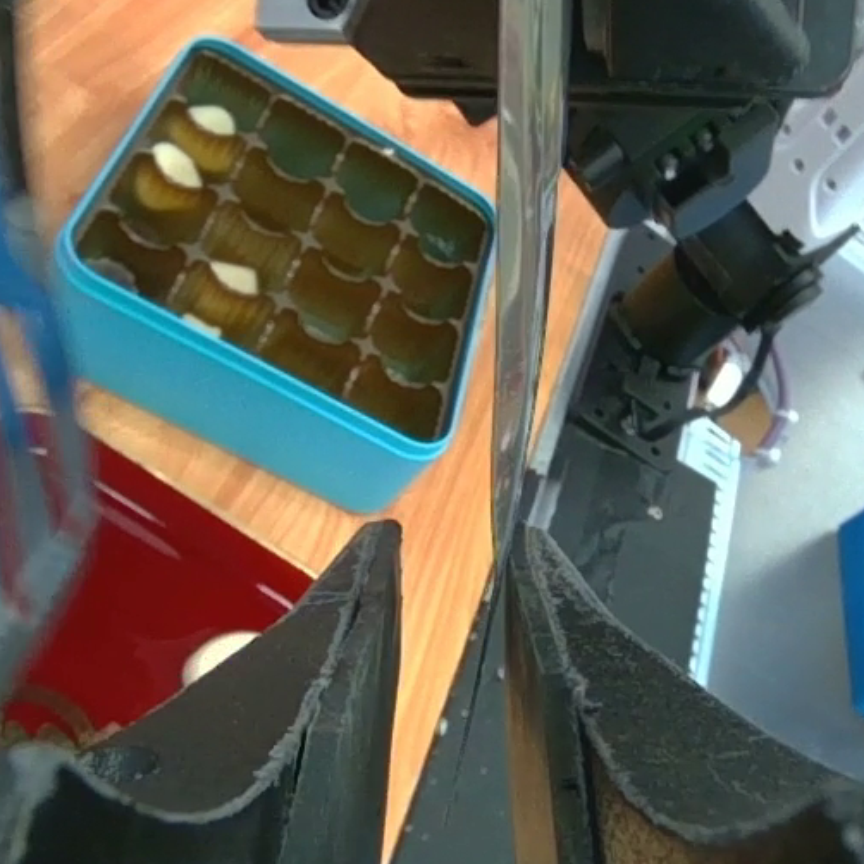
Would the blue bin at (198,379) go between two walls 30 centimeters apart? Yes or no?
Yes.
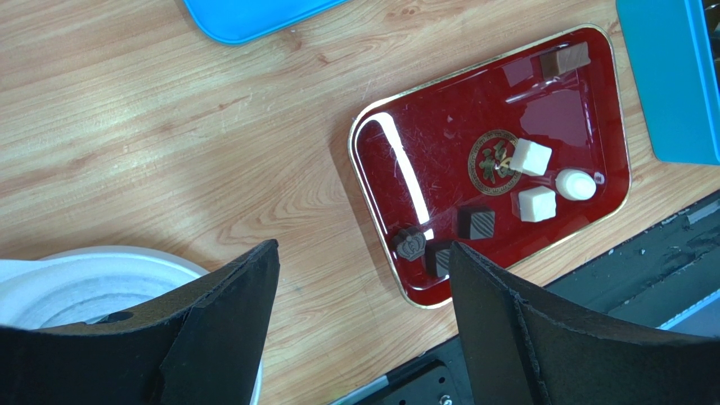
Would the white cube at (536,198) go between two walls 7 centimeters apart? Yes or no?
Yes.
